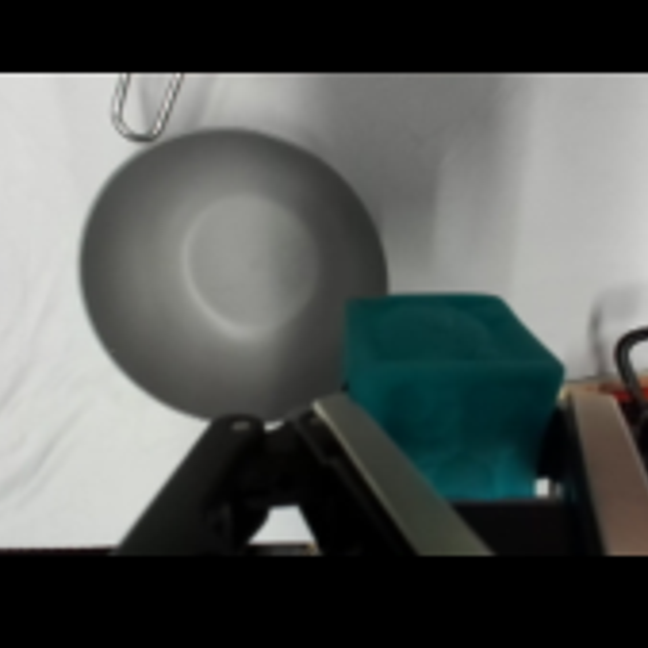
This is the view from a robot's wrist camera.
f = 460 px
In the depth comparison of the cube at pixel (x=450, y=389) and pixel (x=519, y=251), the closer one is the cube at pixel (x=450, y=389).
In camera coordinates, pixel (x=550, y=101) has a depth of 0.278 metres.
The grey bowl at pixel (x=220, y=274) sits 0.319 metres from the camera.
